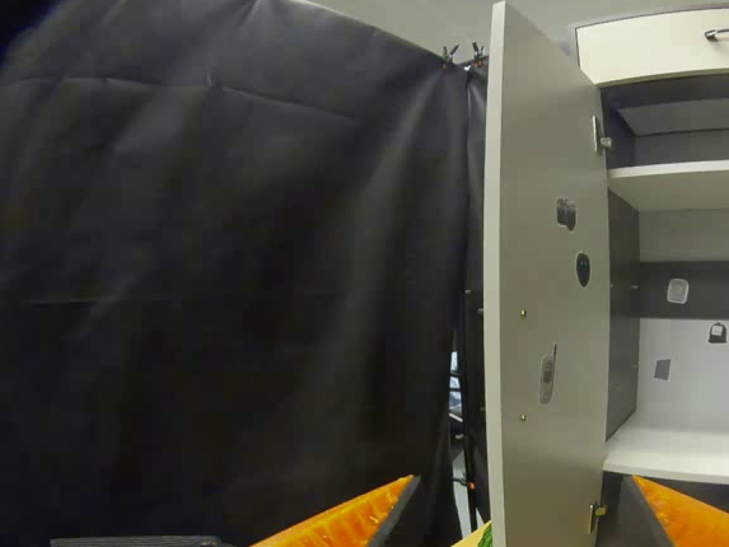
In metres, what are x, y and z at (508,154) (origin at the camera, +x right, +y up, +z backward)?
(0.105, 0.108, -0.292)

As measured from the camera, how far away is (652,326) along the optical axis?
1.924 feet

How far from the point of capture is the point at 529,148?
0.314 meters

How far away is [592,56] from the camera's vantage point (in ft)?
1.446

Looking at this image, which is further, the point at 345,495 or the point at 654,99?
the point at 345,495

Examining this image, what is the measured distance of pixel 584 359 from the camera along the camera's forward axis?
37.0cm

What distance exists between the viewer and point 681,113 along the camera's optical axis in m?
0.469

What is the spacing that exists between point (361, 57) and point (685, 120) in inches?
25.58

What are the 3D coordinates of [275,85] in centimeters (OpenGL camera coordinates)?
(-19.5, 37.5, -66.4)

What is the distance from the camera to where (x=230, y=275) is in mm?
621

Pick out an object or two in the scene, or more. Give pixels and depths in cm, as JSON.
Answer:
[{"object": "cabinet", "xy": [720, 45], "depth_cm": 28.5}]

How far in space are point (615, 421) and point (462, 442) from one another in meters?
0.484

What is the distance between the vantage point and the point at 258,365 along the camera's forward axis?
63.2 cm

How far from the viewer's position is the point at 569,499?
0.340 metres

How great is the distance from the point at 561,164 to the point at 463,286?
1.785 feet

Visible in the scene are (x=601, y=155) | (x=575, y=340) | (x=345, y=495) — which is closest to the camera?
(x=575, y=340)

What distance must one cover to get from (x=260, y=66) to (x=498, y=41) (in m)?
0.504

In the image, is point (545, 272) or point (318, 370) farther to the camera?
point (318, 370)
